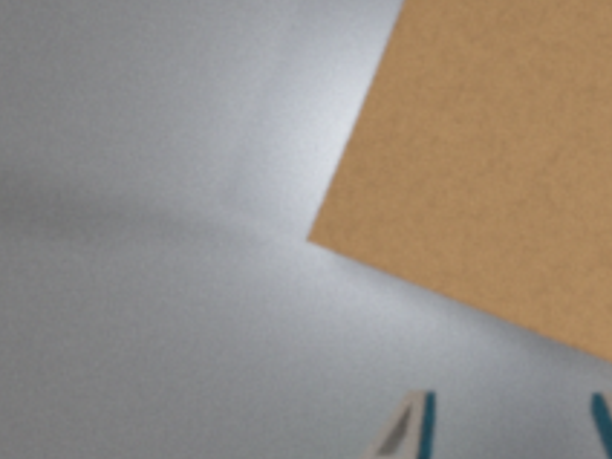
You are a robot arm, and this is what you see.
**From the camera, how far is the box located at [575, 21]?**
184mm

**Which of the two, the surface at [142, 191] or the surface at [466, 347], is further from the camera?**
The surface at [142, 191]

**Depth reading at the surface at [125, 376]?**
244mm

